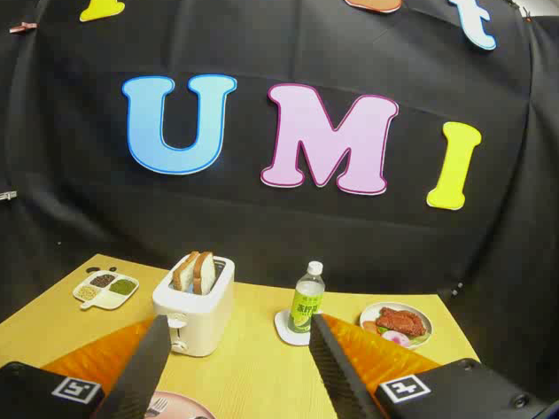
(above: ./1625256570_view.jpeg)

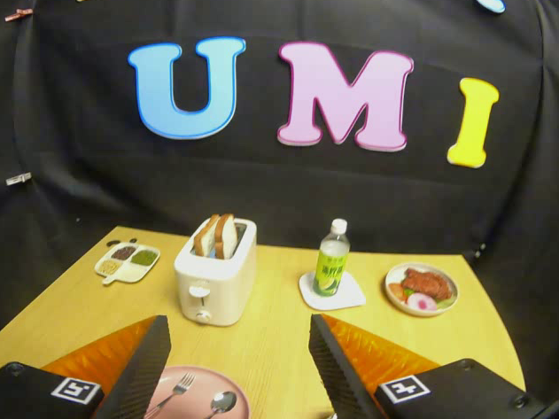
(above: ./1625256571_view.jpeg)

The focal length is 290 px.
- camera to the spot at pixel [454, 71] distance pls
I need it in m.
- 0.621 metres
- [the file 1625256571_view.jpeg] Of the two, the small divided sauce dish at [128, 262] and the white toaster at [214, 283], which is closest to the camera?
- the white toaster
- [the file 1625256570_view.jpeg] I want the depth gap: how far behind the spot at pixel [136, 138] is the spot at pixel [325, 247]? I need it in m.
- 0.118 metres
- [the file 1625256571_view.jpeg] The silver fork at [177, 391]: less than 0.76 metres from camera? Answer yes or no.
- yes
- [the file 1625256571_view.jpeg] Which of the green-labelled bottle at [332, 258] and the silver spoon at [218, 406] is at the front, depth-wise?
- the silver spoon
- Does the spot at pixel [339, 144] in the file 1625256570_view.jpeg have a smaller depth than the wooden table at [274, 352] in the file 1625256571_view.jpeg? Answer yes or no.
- no
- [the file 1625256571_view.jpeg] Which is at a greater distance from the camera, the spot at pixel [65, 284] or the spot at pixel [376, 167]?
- the spot at pixel [376, 167]
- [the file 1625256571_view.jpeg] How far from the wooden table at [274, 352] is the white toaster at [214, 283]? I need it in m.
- 0.190 metres
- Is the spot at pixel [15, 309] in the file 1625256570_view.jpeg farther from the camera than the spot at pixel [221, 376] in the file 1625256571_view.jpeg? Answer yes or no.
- yes
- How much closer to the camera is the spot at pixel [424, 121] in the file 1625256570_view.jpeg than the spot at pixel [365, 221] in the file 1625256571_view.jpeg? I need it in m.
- 0.130 metres
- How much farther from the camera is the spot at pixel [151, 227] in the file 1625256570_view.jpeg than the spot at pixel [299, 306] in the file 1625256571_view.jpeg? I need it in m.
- 0.217 metres
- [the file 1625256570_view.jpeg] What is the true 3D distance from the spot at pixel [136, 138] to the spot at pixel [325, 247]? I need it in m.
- 0.659 metres
